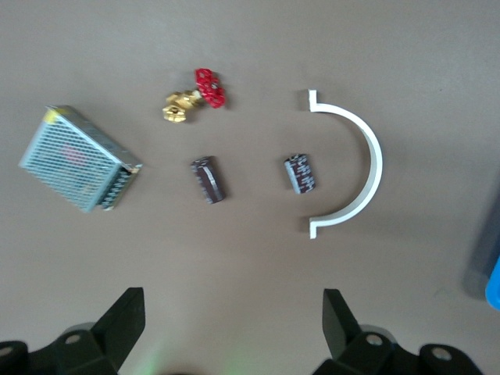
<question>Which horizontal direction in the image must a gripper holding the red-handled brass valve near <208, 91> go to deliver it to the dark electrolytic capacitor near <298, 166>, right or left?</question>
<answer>Right.</answer>
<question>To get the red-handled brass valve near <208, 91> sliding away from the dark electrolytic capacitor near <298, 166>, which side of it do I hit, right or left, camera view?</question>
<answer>Right.</answer>
